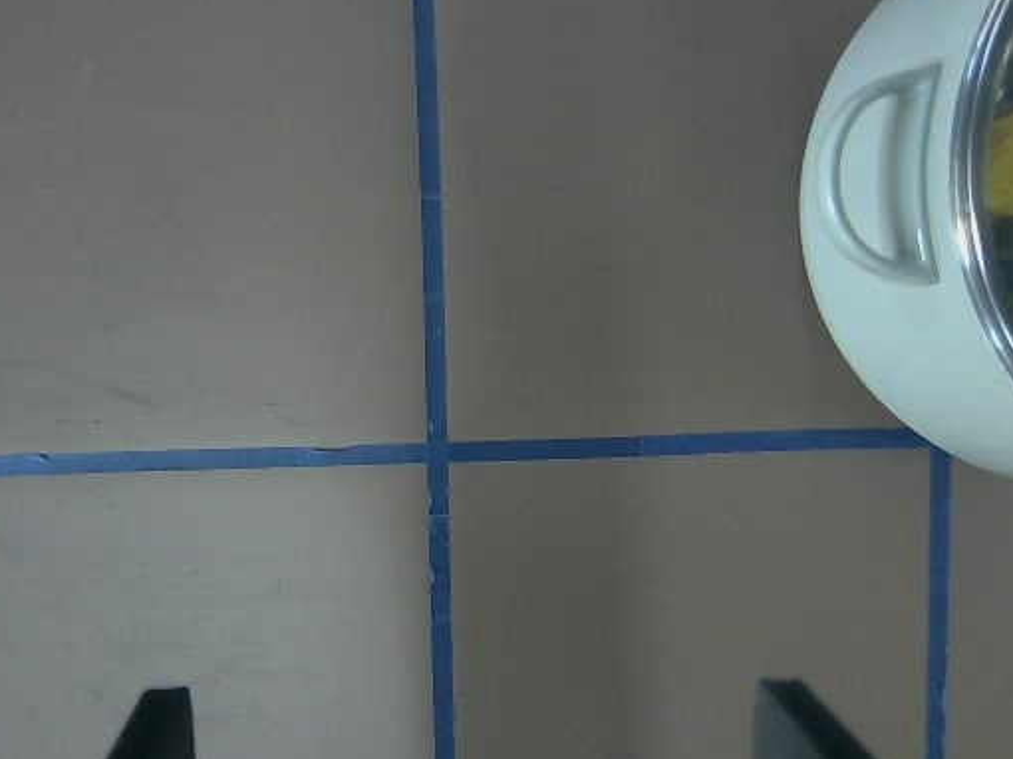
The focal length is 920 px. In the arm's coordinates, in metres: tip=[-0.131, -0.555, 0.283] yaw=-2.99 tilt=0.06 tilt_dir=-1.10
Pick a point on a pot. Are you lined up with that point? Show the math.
Pot: at (912, 183)
Where the gripper would land: (431, 463)
Gap right in the picture ≈ 0.162 m
Gap up in the picture ≈ 0.113 m
Picture right, in the arm's axes = (cos(yaw), sin(yaw)) = (cos(-2.99), sin(-2.99)) = (-0.989, -0.151)
Picture up, in the arm's axes = (-sin(yaw), cos(yaw)) = (0.151, -0.989)
Move = gap right × picture right + gap up × picture up = 0.162 × (-0.989, -0.151) + 0.113 × (0.151, -0.989) = (-0.143, -0.136) m
New position = tip + move = (-0.131, -0.555) + (-0.143, -0.136) = (-0.274, -0.691) m
Distance to move = √((-0.143)² + (-0.136)²) = 0.197 m
Lined up (within 0.02 m)? 0.197 ≥ 0.02, so no
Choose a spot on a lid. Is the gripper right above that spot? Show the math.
Lid: at (992, 102)
Where the gripper would land: (431, 463)
Gap right in the picture ≈ 0.180 m
Gap up in the picture ≈ 0.136 m
Picture right, in the arm's axes = (cos(yaw), sin(yaw)) = (cos(-2.99), sin(-2.99)) = (-0.989, -0.151)
Picture up, in the arm's axes = (-sin(yaw), cos(yaw)) = (0.151, -0.989)
Move = gap right × picture right + gap up × picture up = 0.180 × (-0.989, -0.151) + 0.136 × (0.151, -0.989) = (-0.157, -0.162) m
New position = tip + move = (-0.131, -0.555) + (-0.157, -0.162) = (-0.288, -0.717) m
Distance to move = √((-0.157)² + (-0.162)²) = 0.226 m
Lined up (within 0.02 m)? 0.226 ≥ 0.02, so no
